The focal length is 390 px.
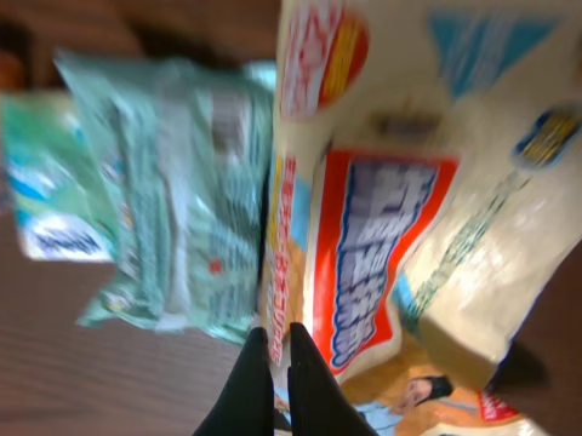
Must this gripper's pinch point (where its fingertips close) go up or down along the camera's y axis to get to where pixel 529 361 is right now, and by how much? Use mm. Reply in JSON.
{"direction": "down", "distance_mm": 33}

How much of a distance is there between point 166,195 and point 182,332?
0.10 meters

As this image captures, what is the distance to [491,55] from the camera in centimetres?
10.4

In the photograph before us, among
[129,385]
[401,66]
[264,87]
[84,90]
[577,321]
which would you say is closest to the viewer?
[401,66]

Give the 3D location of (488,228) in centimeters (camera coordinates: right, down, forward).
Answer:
(6.2, 0.3, 12.7)

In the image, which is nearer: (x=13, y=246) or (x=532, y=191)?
(x=532, y=191)

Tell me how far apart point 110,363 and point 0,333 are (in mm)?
69

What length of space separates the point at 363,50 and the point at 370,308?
0.08 m

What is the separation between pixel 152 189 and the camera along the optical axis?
0.14m

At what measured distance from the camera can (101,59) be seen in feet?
0.46

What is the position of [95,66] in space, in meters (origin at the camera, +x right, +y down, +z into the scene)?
(-0.070, -0.055, 0.136)

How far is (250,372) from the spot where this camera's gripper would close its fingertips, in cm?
2.5

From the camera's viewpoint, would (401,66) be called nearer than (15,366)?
Yes

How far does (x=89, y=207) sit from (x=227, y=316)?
0.236ft

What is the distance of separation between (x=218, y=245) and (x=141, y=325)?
44mm

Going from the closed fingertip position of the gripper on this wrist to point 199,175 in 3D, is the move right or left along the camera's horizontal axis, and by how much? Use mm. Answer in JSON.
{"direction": "left", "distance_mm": 28}

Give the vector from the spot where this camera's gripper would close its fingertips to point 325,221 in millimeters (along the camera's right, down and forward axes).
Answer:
(16, -34, 28)

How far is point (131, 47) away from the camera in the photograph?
0.550ft

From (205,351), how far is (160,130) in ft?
0.41

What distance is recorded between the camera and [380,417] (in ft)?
0.53

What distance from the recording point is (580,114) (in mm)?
108

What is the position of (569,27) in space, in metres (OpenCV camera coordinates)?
(0.068, -0.047, 0.100)

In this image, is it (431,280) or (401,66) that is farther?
(431,280)

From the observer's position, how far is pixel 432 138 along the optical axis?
115mm

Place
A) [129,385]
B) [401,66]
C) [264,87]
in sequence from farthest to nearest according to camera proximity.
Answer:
1. [129,385]
2. [264,87]
3. [401,66]

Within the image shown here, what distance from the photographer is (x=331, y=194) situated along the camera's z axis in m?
0.12

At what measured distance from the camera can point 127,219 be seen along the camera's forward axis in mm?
142
